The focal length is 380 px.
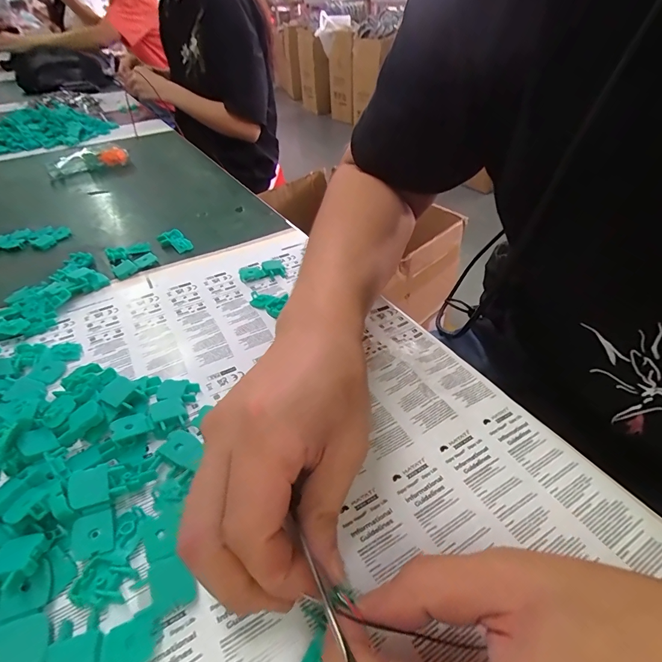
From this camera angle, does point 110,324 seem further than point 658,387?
Yes

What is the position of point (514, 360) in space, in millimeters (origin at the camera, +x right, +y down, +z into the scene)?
(182, 30, 380)

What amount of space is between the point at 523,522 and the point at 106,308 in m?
0.353

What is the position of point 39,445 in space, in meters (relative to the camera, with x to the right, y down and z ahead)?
(-0.167, 0.065, 0.220)

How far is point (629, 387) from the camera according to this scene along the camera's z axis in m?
0.229

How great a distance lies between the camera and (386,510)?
20.5 cm

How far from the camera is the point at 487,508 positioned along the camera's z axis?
0.201 meters

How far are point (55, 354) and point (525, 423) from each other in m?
0.338

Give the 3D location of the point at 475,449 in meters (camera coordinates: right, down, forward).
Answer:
(0.086, 0.070, 0.228)

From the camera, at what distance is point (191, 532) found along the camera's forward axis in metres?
0.148

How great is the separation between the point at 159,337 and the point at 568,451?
0.985 feet

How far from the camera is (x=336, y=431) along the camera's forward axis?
17.2 centimetres

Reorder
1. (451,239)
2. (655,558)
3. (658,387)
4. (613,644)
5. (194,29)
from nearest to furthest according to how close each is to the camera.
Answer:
(613,644)
(655,558)
(658,387)
(451,239)
(194,29)

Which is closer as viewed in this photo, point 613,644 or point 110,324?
point 613,644

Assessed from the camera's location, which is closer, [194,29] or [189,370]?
[189,370]

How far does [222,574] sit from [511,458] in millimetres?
165

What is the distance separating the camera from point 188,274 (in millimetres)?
384

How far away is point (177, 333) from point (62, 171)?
487 millimetres

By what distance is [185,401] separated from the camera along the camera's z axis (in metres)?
0.257

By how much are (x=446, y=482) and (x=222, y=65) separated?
1.206 metres

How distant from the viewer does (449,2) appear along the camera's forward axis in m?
0.264

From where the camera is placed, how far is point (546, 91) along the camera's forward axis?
303 millimetres

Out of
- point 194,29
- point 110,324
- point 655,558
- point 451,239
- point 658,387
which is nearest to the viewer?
point 655,558
